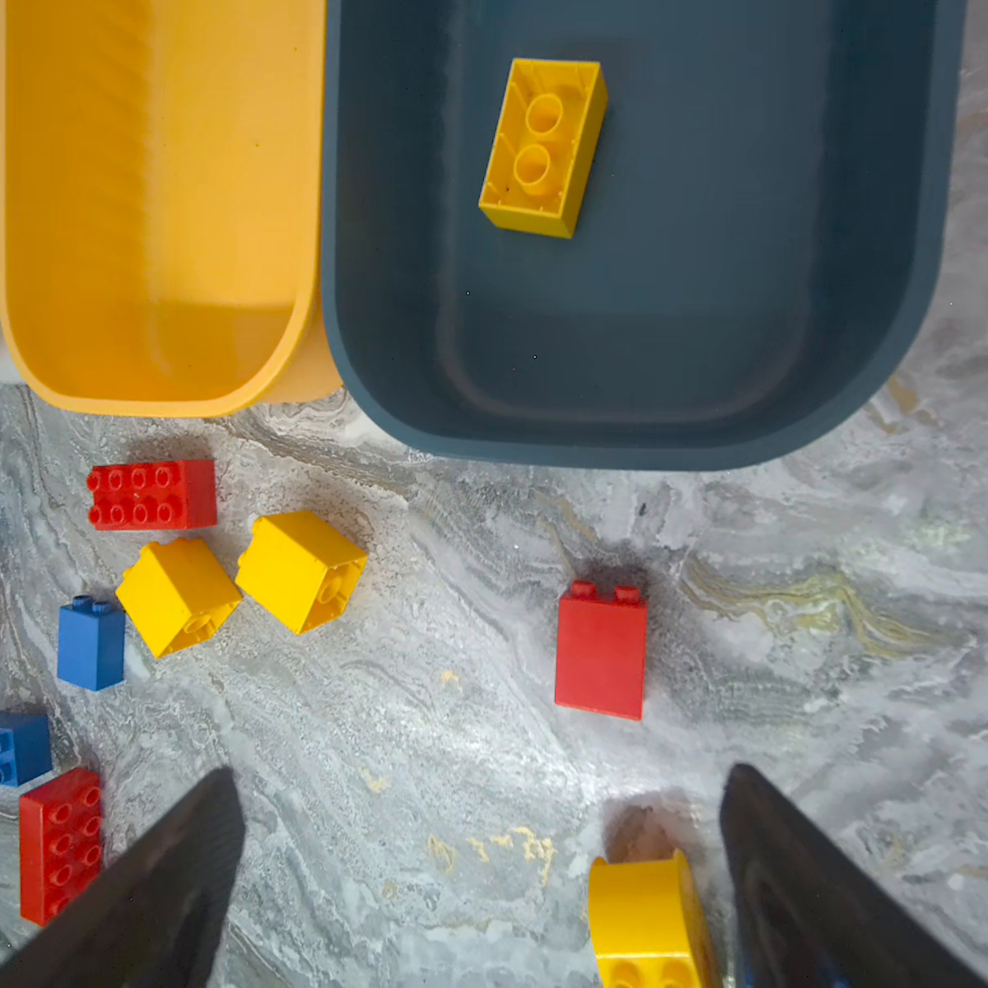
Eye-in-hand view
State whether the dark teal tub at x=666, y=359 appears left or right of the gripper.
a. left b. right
b

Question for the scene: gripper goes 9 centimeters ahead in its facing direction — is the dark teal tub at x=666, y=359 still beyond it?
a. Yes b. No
a

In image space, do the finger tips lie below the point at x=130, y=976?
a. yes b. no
b

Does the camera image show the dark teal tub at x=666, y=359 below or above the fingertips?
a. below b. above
b

